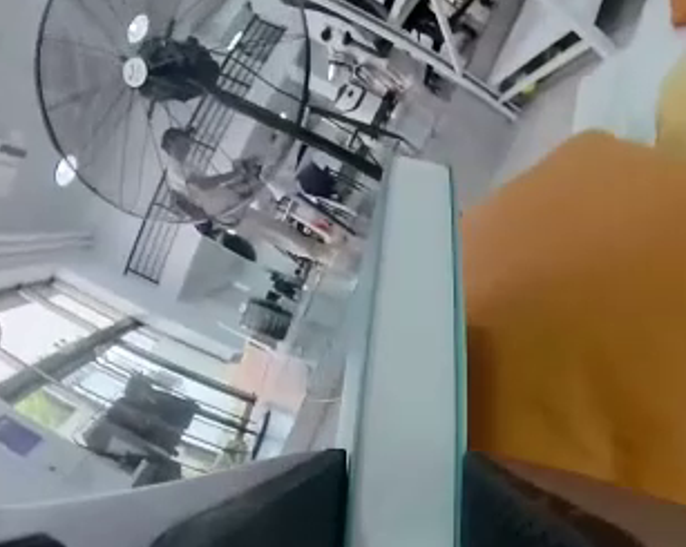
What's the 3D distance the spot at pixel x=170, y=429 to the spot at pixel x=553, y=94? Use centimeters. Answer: Around 368.8 centimeters.
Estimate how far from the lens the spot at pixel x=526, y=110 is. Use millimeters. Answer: Around 1275 millimeters.
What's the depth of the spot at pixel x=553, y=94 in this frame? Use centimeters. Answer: Around 108.7 centimeters.
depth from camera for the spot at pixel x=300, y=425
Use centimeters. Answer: Around 142.3 centimeters.
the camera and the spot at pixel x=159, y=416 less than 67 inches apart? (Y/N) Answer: N.
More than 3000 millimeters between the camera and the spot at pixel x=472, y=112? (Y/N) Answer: N.
